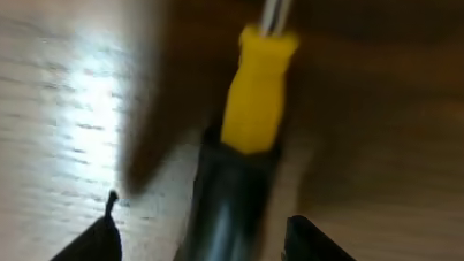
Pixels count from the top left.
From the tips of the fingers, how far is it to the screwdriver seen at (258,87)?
That's about 4.6 centimetres.
